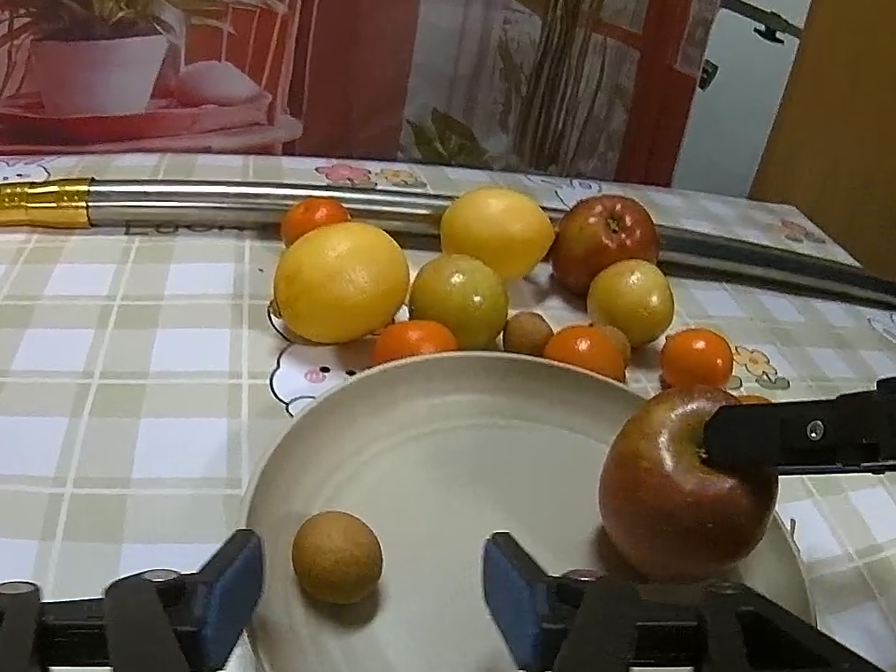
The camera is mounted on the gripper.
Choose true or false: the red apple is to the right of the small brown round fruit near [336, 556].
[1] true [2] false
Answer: 1
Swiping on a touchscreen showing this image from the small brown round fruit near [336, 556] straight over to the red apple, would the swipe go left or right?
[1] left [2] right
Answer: 2
